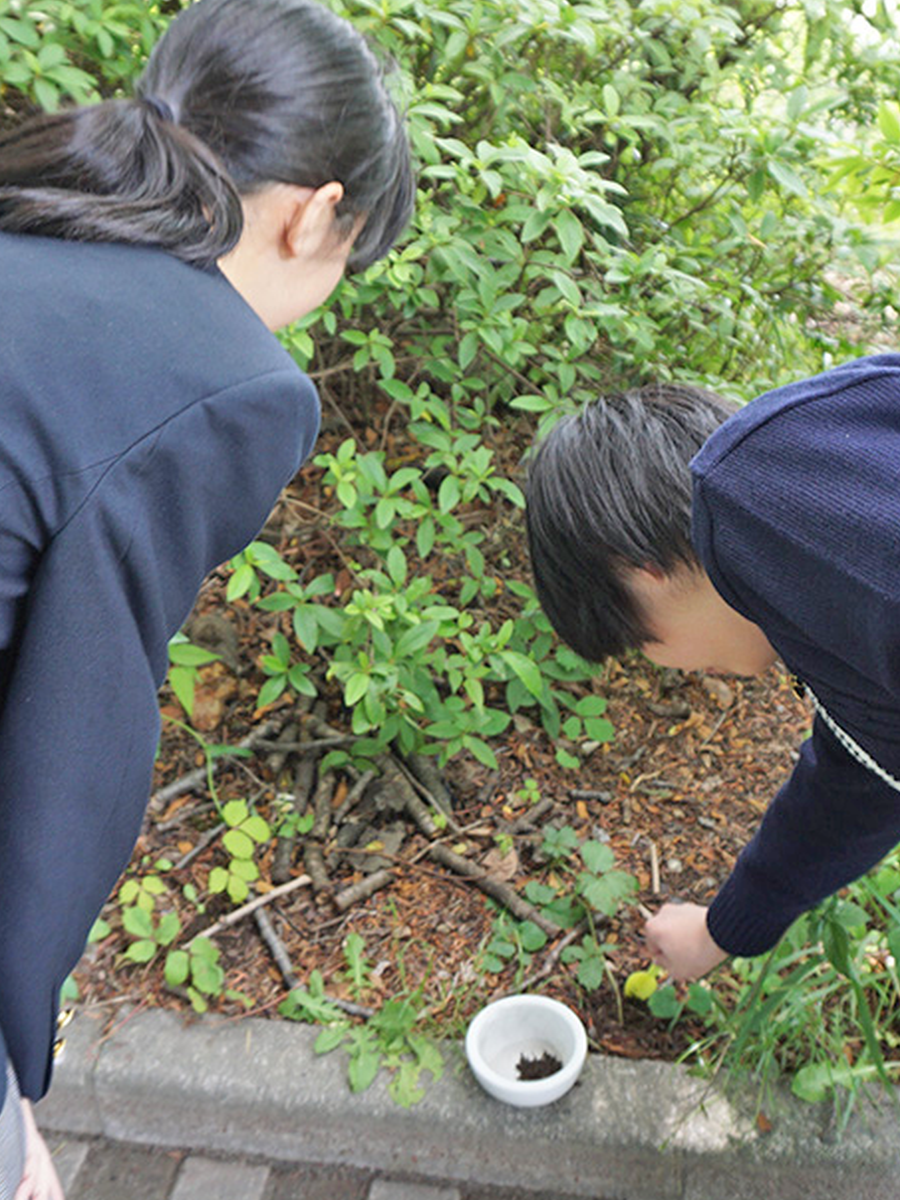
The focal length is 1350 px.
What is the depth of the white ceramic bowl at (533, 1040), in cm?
204.7
